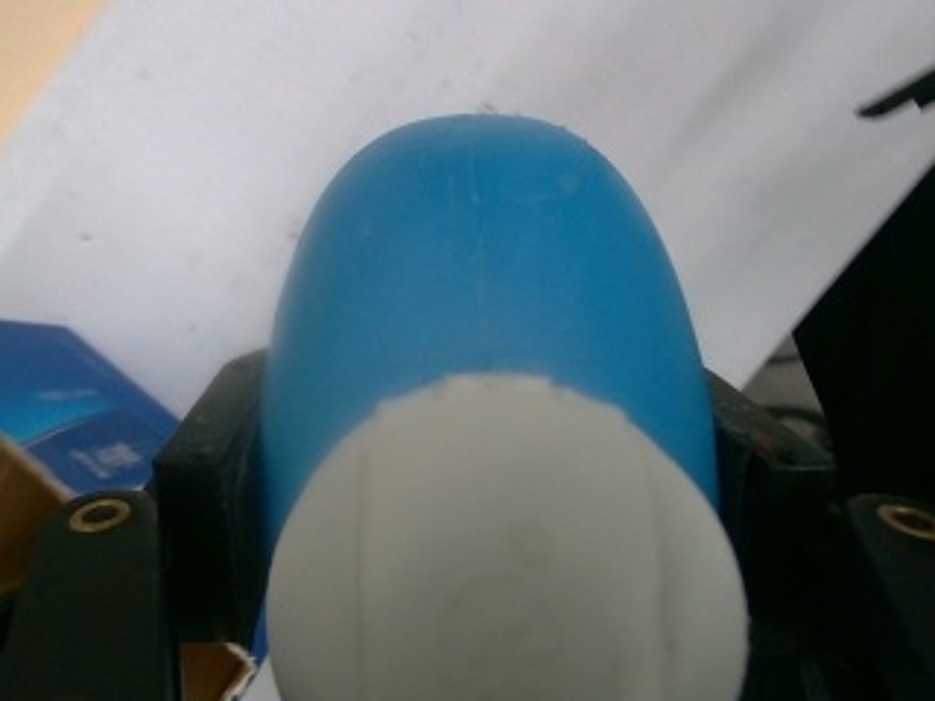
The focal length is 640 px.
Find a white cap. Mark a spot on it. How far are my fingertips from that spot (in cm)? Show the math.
Where the fingertips would meet: pixel (452, 388), depth ≈ 11.2 cm
White cap: pixel (504, 559), depth ≈ 5.2 cm
Ahead = object depth − fingertip depth = 5.2 − 11.2 = -6.0 cm
Right of the fingertips ≈ -0.1 cm
Down from the fingertips ≈ 1.1 cm
Straight-line distance = √(ahead² + right² + down²) = √((-6.0)² + (-0.1)² + 1.1²) = 6.1 cm
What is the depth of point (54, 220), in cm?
44.7
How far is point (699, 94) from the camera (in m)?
0.407
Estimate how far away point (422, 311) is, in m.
0.064
